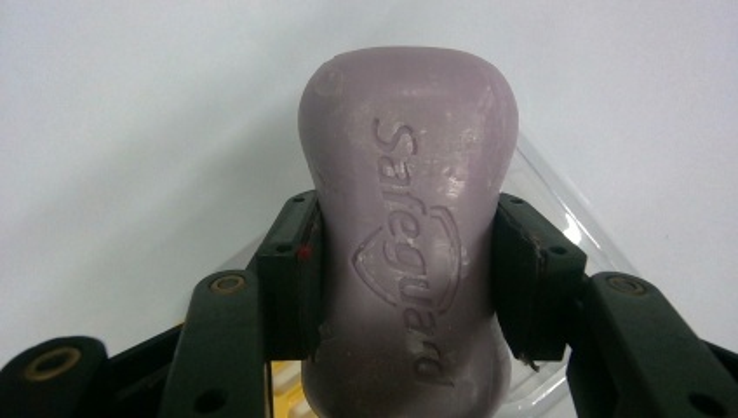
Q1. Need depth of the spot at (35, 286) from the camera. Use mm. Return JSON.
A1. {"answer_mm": 189}

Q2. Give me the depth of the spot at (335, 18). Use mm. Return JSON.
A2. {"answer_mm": 188}

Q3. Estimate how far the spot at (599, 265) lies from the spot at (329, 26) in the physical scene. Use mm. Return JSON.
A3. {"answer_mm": 178}

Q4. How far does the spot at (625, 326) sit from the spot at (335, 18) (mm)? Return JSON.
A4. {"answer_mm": 181}

